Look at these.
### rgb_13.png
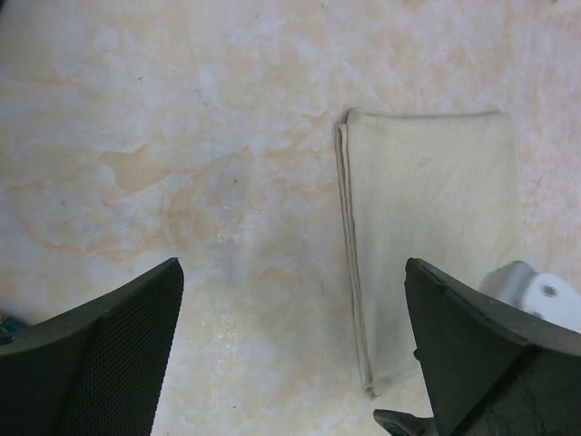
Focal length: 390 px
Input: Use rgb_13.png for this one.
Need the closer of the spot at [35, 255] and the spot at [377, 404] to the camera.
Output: spot at [35, 255]
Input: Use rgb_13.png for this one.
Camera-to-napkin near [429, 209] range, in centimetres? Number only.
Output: 39.5
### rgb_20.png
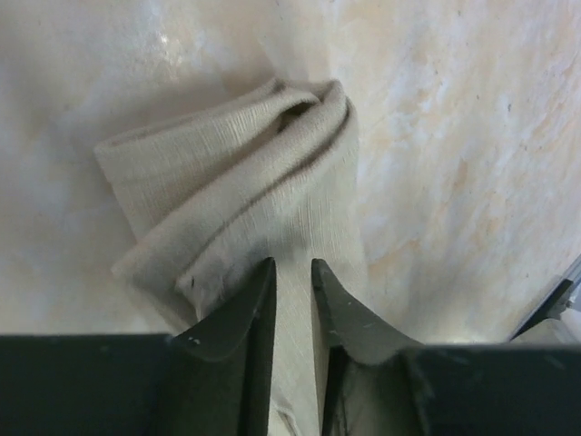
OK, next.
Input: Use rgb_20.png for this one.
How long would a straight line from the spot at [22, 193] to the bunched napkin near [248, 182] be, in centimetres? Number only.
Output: 6.2
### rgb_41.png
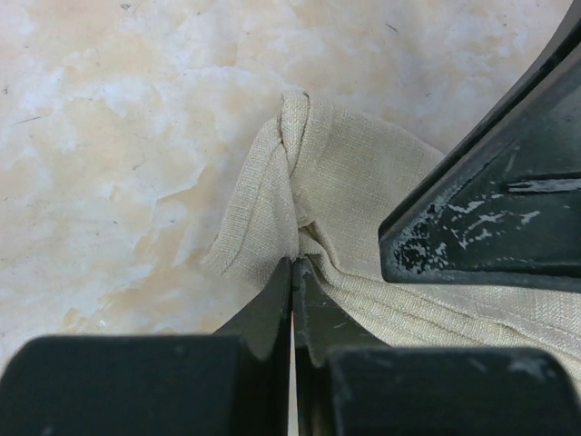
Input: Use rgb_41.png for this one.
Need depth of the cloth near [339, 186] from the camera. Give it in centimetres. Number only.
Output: 16.6
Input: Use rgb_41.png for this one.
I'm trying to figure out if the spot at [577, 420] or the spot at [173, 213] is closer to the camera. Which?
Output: spot at [577, 420]
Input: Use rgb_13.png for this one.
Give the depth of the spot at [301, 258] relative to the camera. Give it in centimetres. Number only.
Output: 31.7
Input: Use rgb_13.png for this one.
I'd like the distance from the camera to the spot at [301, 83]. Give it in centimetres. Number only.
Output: 31.1
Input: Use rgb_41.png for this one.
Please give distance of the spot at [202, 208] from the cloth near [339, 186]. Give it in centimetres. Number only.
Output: 6.0
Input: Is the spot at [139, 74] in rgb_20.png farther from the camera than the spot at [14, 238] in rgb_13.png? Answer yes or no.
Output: No
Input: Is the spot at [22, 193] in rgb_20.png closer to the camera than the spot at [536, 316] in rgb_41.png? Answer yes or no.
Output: Yes
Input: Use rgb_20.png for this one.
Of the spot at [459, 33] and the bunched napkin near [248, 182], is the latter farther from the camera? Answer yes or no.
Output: No
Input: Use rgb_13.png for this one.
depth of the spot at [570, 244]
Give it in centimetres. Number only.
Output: 55.1
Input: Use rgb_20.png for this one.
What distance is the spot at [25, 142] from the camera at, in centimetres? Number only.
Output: 9.8
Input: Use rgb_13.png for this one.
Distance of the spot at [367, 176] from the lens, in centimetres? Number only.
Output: 34.9
